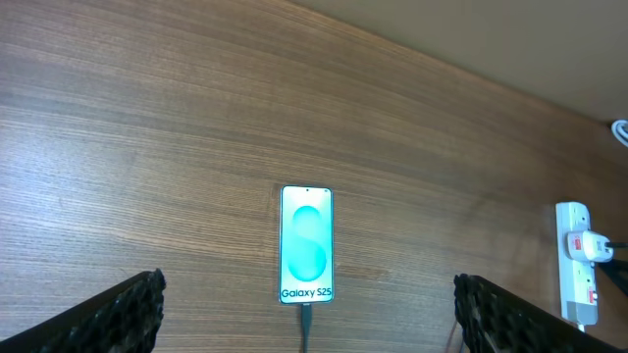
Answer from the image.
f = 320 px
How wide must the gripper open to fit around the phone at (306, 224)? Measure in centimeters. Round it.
7 centimeters.
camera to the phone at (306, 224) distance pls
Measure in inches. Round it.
16 inches.
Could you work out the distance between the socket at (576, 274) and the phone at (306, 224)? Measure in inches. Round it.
19 inches.
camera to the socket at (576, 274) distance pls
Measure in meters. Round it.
0.53 meters.
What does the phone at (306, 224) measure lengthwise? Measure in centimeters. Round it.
14 centimeters.
